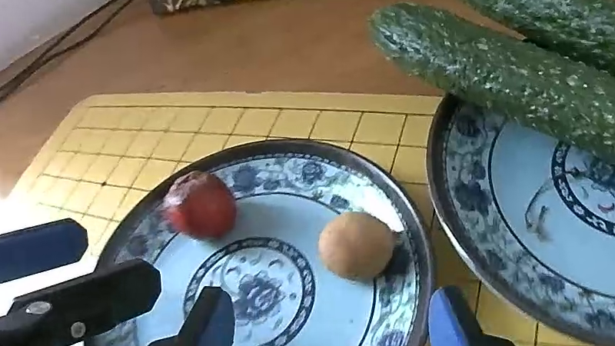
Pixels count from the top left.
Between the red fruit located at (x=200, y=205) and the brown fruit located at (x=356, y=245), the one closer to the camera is the brown fruit.
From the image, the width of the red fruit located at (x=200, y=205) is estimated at 0.03 m.
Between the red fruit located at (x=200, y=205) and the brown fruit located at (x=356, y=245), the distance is 0.07 m.
